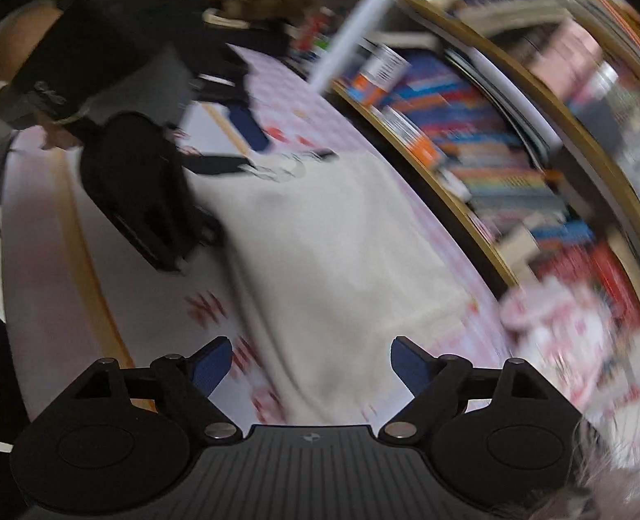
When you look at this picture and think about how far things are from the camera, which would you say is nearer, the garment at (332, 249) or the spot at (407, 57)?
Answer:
The garment at (332, 249) is closest.
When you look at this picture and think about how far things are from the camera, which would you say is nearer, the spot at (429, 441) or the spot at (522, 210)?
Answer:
The spot at (429, 441) is closest.
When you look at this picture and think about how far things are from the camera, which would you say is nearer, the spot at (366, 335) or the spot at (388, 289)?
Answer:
The spot at (366, 335) is closest.
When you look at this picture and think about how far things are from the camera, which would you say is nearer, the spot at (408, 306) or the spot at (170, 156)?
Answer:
The spot at (170, 156) is closest.
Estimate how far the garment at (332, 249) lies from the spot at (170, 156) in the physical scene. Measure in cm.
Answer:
approx 19.9cm
